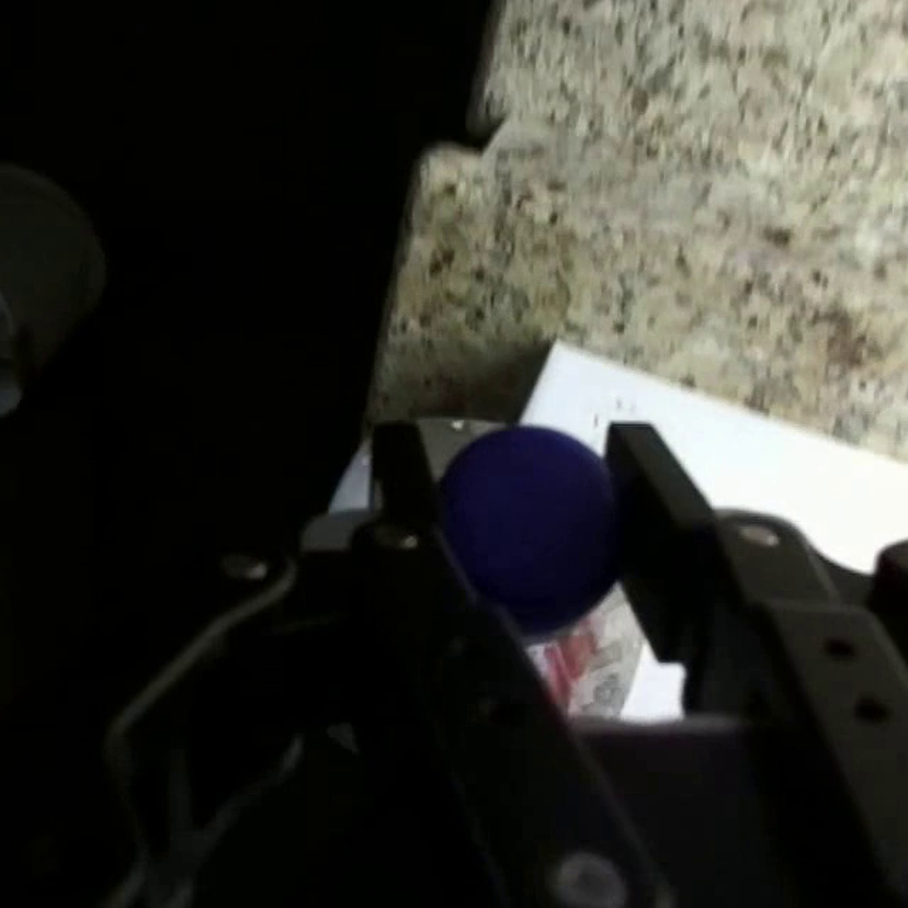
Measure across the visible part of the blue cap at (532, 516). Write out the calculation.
Physical size ~ 2.9 cm
Endpoints: (491, 433), (582, 616)
Apparent size = sqrt((582 - 491)**2 + (616 - 433)**2) = 204 px
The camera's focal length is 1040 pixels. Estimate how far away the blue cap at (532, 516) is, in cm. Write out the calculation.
Distance from the camera = focal length * physical size / apparent size = 1040 * 2.9 / 204 = 14.8 cm
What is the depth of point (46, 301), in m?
1.797
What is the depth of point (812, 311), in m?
0.522
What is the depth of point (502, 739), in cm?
8.7
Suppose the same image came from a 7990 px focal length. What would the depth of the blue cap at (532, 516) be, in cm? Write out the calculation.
Distance from the camera = focal length * physical size / apparent size = 7990 * 2.9 / 204 = 113.6 cm
